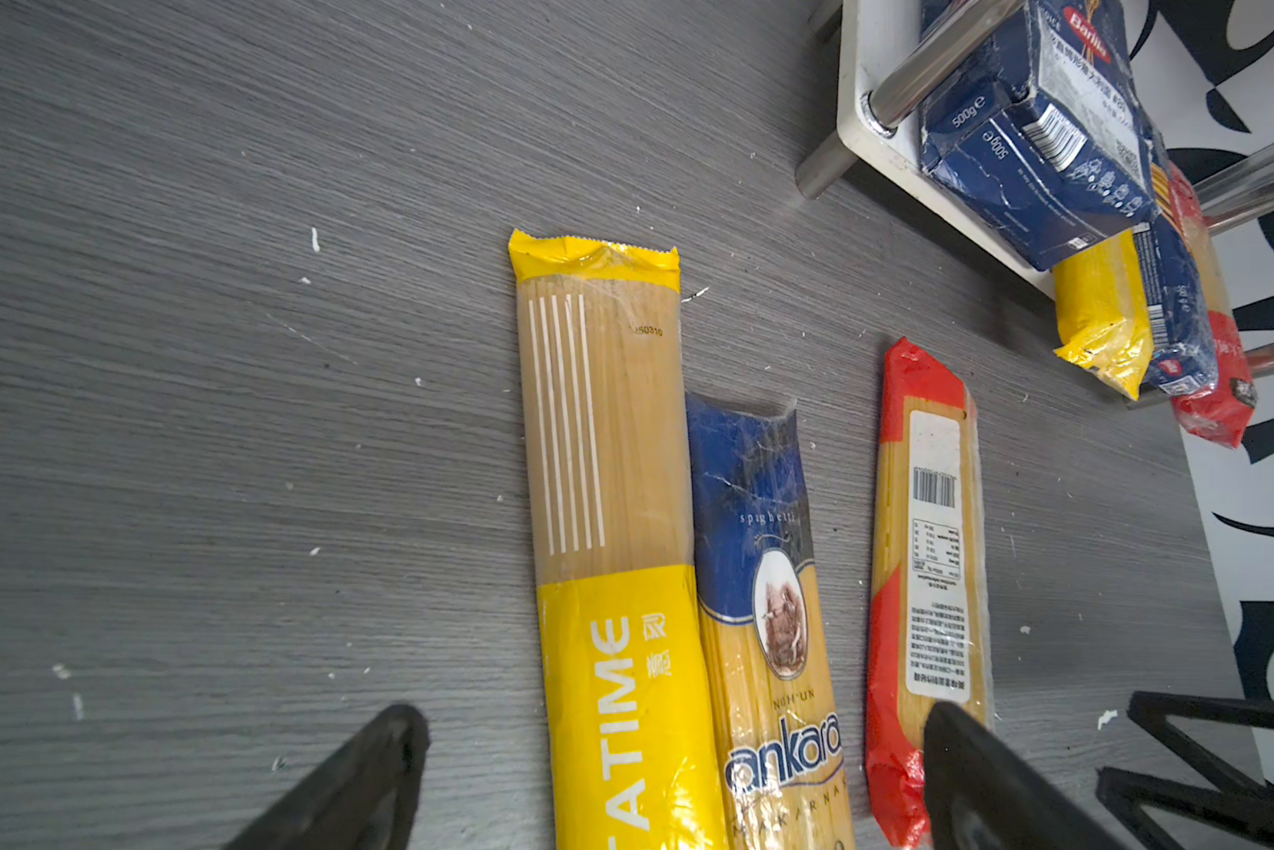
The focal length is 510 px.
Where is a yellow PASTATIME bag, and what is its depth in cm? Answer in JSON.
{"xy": [640, 809], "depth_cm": 18.6}
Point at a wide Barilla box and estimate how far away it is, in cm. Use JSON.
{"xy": [1034, 148], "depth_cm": 29.9}
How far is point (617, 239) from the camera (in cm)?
28.9
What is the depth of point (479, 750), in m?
0.20
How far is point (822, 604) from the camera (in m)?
0.30
